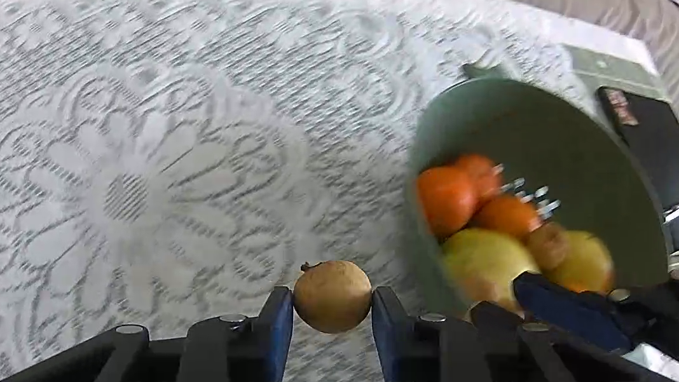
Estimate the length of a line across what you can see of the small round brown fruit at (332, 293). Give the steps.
Physical size ≈ 2.4 cm
Edge pixels: (332, 260), (332, 334)
Size in pixels = 334 − 260 = 74 px
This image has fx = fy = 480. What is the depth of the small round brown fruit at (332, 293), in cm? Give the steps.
Depth = focal length × physical size ÷ size in pixels = 480 × 2.4 ÷ 74 = 15.6 cm
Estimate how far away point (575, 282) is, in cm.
26.8
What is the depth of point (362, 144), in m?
0.359
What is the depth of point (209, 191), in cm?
30.7
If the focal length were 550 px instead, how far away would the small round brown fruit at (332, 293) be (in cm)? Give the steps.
Depth = focal length × physical size ÷ size in pixels = 550 × 2.4 ÷ 74 = 17.8 cm
